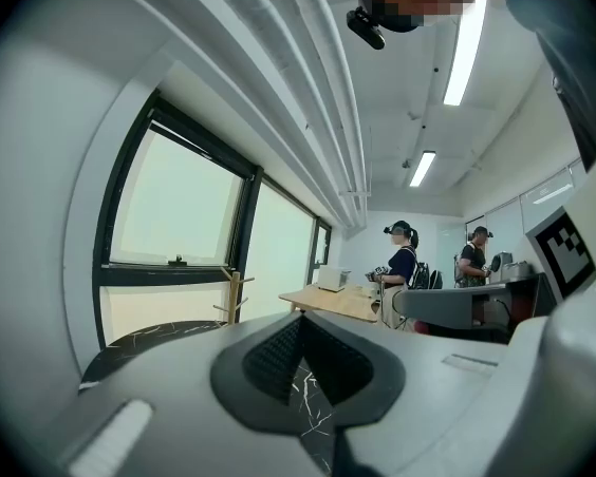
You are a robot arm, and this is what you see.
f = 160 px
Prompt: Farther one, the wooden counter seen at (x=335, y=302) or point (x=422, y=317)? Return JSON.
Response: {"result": "wooden counter seen at (x=335, y=302)"}

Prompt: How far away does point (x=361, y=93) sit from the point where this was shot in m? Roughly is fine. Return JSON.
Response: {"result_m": 1.6}

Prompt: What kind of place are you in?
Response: You are in a white-walled indoor room that looks like a workspace or lab.

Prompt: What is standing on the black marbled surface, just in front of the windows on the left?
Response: It is a wooden stand with pegs sticking out of it.

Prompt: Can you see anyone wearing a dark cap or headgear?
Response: Yes, there are people wearing dark headgear in the background.

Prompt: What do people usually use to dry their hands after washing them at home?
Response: A hand towel

